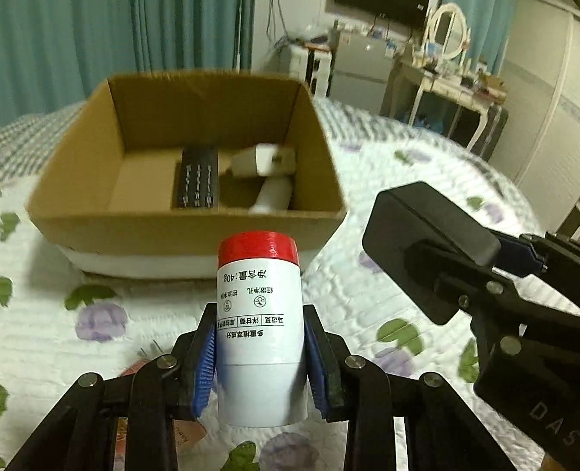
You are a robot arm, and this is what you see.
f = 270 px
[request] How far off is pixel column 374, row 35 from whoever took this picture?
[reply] Pixel column 374, row 35 sits about 133.6 centimeters away.
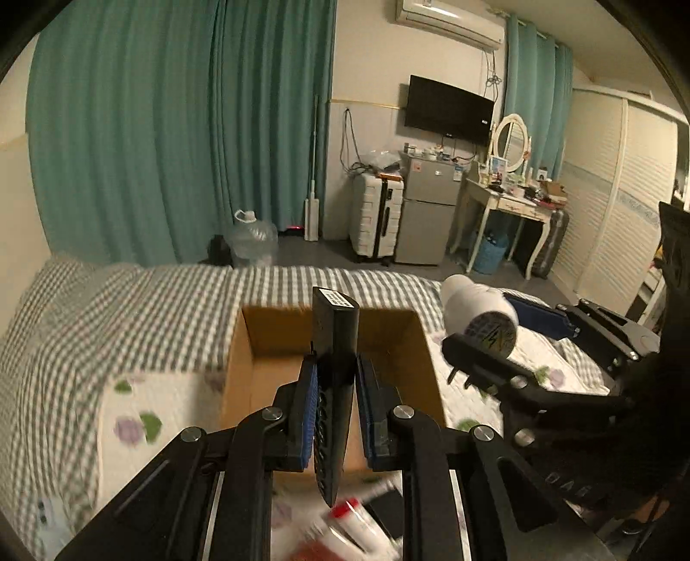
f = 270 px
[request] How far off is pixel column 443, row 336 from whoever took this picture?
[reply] Pixel column 443, row 336 sits about 44.1 centimeters away.
